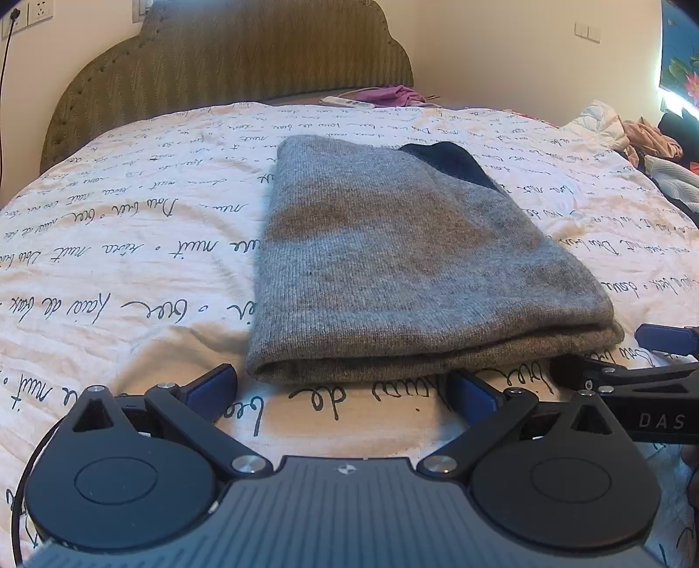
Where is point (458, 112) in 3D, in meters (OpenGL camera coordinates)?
(0.300, 0.476, -0.722)

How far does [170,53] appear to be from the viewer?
0.691 meters

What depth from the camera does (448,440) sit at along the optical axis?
115 mm

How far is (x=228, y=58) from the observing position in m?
0.861

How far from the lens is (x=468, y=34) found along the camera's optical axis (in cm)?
147.0

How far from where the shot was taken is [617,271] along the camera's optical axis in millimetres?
218

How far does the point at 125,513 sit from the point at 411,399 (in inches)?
4.49

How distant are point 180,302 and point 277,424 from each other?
91 millimetres

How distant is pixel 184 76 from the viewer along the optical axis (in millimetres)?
778

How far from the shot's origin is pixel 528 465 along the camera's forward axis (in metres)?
0.055

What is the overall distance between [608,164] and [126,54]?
1253mm

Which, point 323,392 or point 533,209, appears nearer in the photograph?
point 323,392

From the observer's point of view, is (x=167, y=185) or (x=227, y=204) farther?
(x=167, y=185)

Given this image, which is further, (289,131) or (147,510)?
(289,131)

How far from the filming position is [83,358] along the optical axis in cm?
13.2

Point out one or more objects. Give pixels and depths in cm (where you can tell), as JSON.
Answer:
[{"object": "olive padded headboard", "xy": [245, 57], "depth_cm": 91.1}, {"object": "remote", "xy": [348, 102]}, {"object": "grey knit garment", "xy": [393, 262], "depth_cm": 17.0}]

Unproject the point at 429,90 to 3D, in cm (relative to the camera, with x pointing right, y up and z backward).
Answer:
(58.7, 139.6, -186.8)

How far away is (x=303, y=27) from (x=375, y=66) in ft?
1.974
